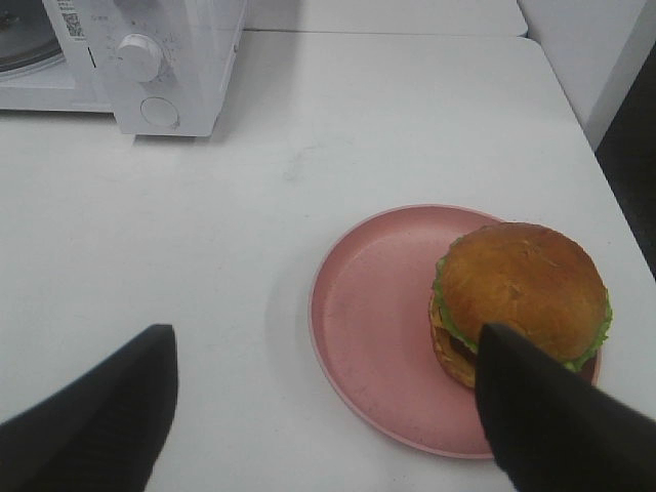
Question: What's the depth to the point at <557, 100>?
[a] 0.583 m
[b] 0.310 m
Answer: a

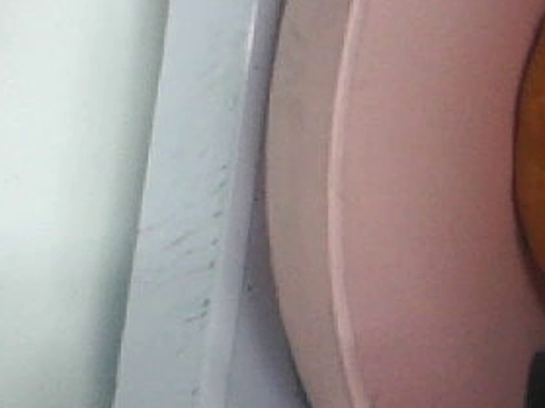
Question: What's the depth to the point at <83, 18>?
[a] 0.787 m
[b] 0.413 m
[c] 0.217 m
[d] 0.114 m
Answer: c

